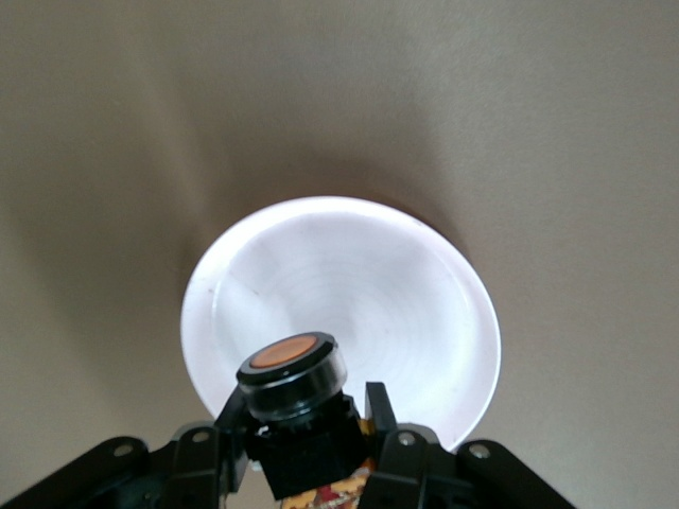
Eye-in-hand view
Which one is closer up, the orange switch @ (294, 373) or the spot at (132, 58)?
orange switch @ (294, 373)
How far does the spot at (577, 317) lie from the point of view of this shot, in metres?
0.229
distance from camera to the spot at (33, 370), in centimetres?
29.4
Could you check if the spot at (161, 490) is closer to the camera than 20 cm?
yes
